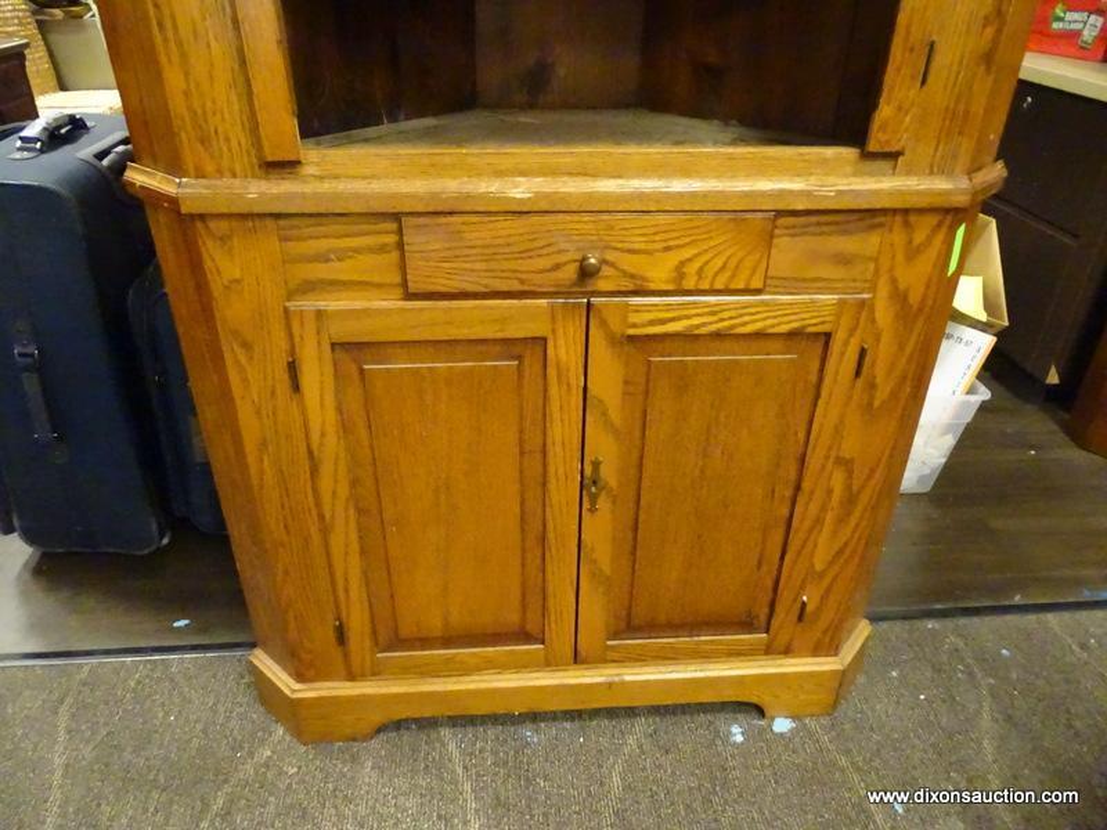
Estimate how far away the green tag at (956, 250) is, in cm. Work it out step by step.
Edges: (962, 222), (949, 276)
Physical size: about 6.4 cm
Apparent size = sqrt((962 - 949)^2 + (276 - 222)^2) = 56 px
Focal length: about 810 px
Distance from the camera = focal length * physical size / apparent size = 810 * 6.4 / 56 = 92.6 cm
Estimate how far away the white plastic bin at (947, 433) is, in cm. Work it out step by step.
Edges: (975, 380), (902, 494)
Physical size: about 28.4 cm
Apparent size = sqrt((975 - 902)^2 + (494 - 380)^2) = 135 px
Distance from the camera = focal length * physical size / apparent size = 810 * 28.4 / 135 = 170.4 cm
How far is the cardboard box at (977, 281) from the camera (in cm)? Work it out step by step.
Edges: (980, 214), (980, 330)
Physical size: about 23.4 cm
Apparent size = 330 - 214 = 116 px
Distance from the camera = focal length * physical size / apparent size = 810 * 23.4 / 116 = 163.4 cm
